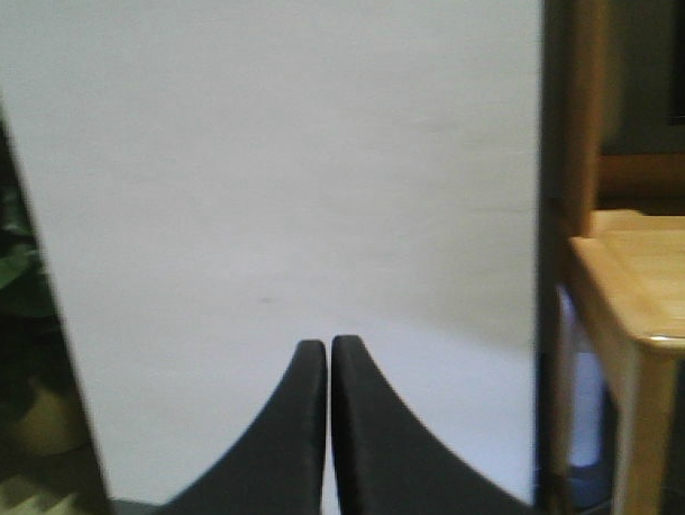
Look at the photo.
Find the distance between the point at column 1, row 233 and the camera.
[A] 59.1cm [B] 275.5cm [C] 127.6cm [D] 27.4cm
[C]
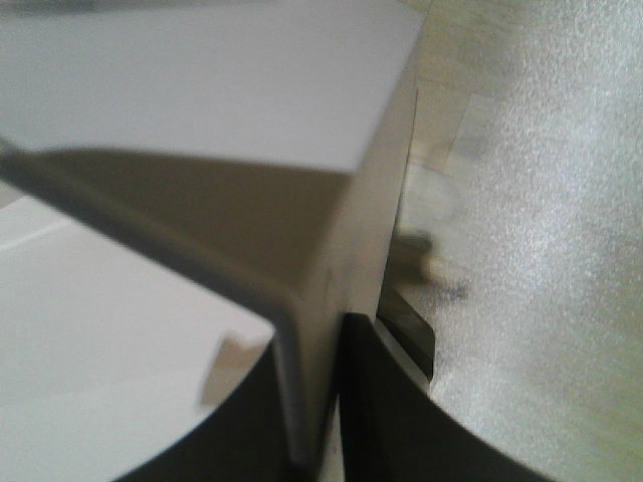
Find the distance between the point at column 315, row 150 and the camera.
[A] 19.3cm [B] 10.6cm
[B]
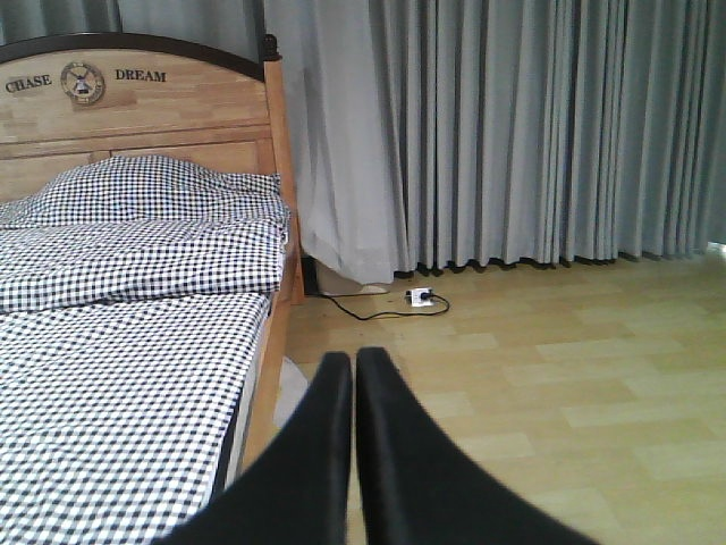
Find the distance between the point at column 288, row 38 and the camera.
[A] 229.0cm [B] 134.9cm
[A]
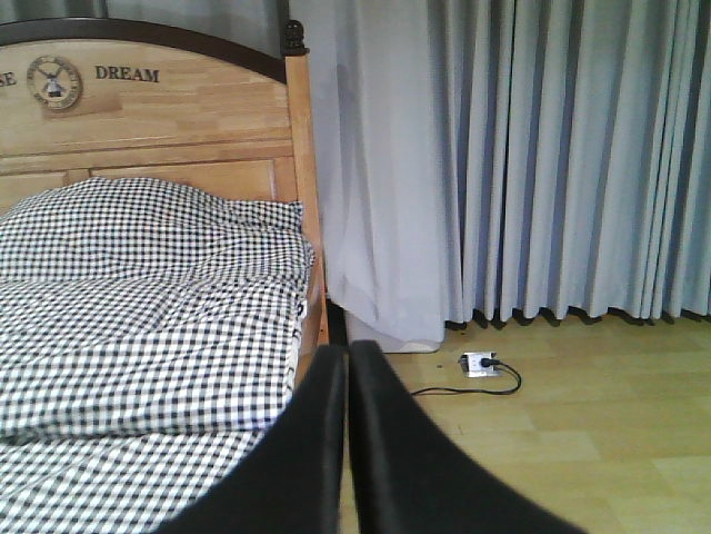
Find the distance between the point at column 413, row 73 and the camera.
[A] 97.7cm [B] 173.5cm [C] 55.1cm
[B]
